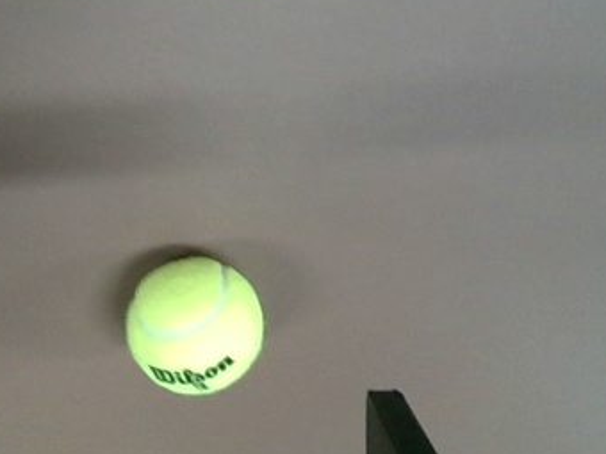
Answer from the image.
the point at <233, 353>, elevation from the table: 0.056 m
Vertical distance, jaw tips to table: 0.186 m
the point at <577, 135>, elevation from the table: 0.000 m
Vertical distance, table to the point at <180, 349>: 0.055 m
